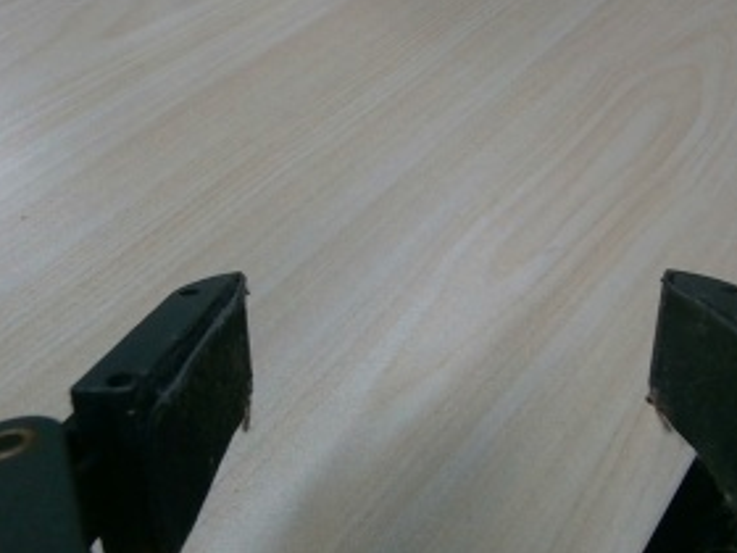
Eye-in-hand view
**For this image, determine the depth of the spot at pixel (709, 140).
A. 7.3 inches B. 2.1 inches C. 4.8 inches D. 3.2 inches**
A

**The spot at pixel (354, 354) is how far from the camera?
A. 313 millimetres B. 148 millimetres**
B

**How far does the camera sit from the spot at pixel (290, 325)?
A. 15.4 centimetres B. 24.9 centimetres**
A

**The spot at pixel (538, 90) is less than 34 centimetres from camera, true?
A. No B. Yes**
B

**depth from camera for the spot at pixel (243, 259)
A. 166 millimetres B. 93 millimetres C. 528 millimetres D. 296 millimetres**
A

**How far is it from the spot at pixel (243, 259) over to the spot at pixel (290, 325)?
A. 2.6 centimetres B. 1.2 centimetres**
A

